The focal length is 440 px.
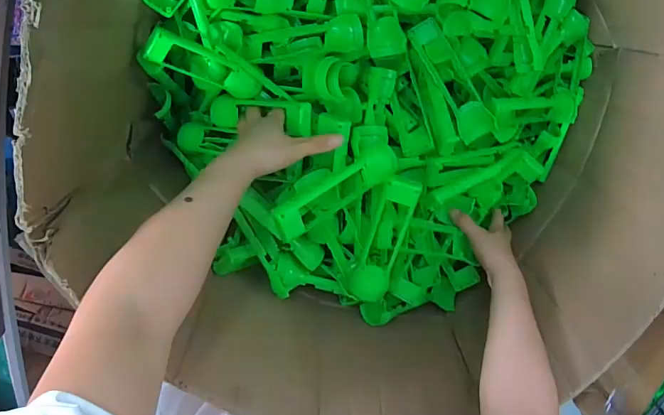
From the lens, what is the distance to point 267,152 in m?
0.443

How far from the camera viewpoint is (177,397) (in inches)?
19.71

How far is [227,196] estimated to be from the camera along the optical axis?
399mm

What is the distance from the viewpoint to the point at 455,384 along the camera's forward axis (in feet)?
1.719

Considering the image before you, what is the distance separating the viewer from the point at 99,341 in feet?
0.778

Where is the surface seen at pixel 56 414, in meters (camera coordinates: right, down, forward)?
(-0.136, 0.108, 0.174)

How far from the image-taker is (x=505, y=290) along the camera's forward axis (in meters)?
0.473

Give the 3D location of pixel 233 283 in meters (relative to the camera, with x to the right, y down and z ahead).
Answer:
(-0.126, 0.098, 0.551)

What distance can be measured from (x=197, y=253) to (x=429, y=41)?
398 mm

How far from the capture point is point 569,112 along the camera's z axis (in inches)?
23.32

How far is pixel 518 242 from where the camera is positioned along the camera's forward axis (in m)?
0.646

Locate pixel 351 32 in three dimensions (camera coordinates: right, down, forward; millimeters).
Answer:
(31, -217, 519)

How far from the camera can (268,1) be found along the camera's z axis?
1.641ft

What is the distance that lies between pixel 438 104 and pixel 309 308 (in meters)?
0.319
